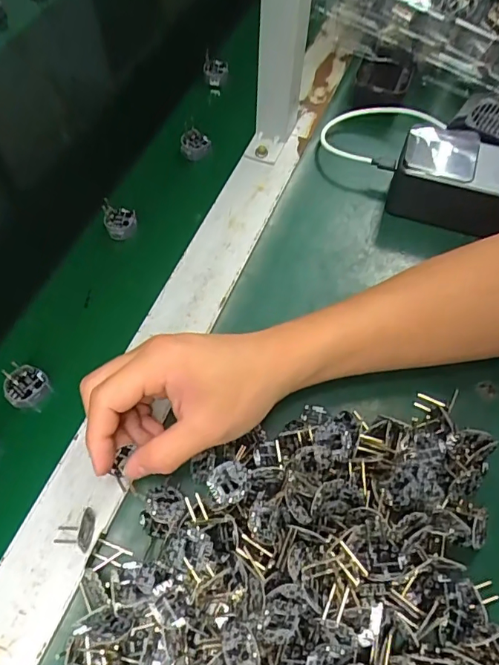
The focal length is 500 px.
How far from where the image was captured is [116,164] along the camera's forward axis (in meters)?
1.22

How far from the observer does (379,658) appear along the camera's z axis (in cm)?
26.1

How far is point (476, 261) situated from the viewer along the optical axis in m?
0.33

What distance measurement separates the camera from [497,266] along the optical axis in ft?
1.06

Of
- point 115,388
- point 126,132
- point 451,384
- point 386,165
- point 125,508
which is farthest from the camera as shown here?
point 126,132

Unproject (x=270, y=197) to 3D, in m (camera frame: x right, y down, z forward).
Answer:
(0.019, -0.118, 0.437)

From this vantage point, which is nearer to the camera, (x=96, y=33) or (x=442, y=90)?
(x=442, y=90)

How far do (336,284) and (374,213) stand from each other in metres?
0.08

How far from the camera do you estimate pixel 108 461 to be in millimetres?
282

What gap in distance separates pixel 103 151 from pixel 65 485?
3.471ft

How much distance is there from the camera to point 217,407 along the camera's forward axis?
281mm

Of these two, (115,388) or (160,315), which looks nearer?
(115,388)

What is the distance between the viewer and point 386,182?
0.44m

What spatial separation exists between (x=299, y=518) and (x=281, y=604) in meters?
0.04

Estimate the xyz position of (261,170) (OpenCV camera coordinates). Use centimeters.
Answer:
(1.1, -14.6, 44.9)

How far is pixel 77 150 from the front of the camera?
1.23m

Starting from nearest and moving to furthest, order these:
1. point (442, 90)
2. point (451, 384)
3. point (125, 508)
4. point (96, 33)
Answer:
point (125, 508)
point (451, 384)
point (442, 90)
point (96, 33)

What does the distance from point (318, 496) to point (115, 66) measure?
935 millimetres

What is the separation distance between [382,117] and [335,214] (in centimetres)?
12.5

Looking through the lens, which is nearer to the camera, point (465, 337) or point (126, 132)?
point (465, 337)

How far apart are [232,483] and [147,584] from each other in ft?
0.23

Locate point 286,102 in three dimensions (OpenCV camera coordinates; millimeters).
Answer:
(34, -206, 446)

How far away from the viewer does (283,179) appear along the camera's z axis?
44.3cm
